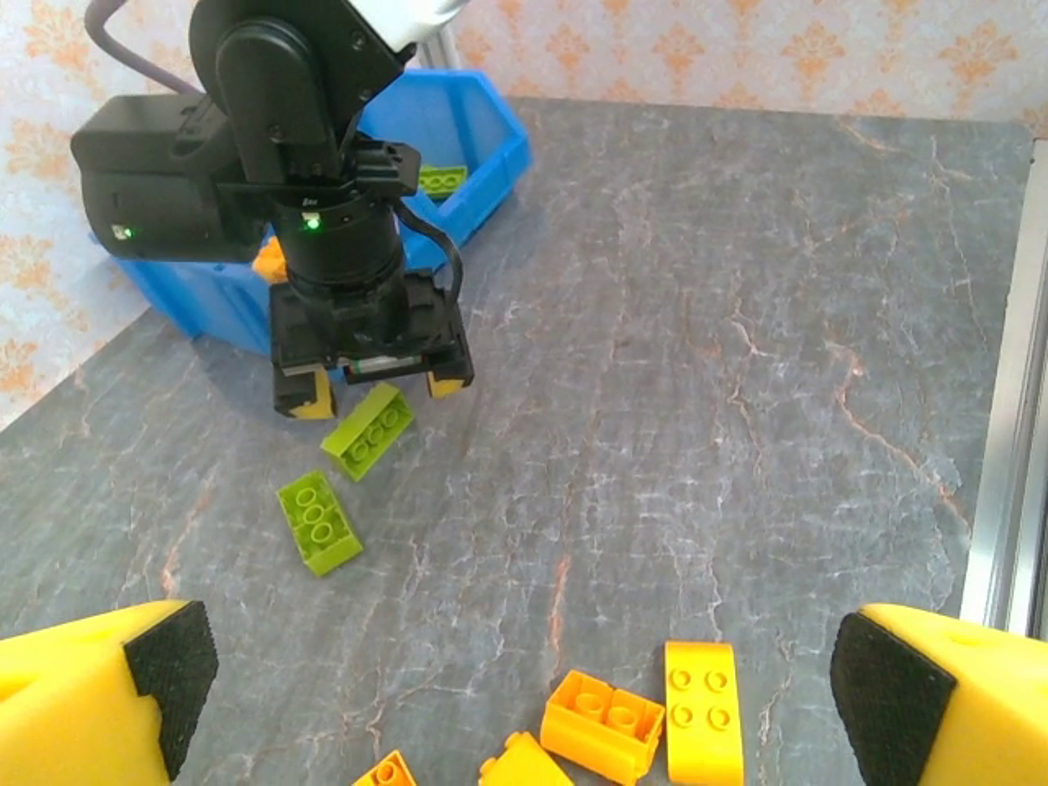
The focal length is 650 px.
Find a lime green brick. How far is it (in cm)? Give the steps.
Location: (321, 531)
Endpoints: (293, 536), (343, 511)
Size in pixels = sqrt((343 - 293)^2 + (536 - 511)^2) = 56 px
Physical size ≈ 3.3 cm
Distance from the camera = focal length * physical size / size in pixels = 650 * 3.3 / 56 = 38.3 cm
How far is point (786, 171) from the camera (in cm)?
57.9
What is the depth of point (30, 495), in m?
0.497
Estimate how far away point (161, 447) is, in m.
0.502
